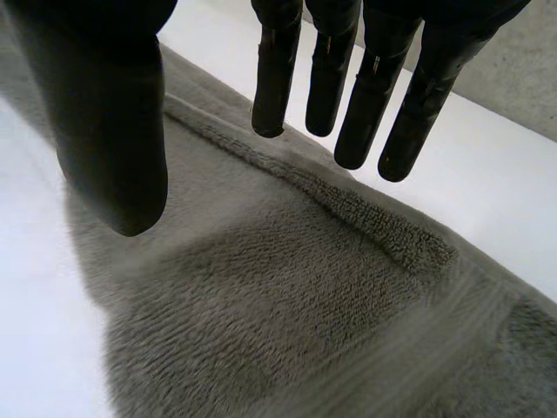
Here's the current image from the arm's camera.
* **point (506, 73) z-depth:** 0.477 meters
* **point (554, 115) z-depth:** 0.455 meters
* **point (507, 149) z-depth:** 0.427 meters
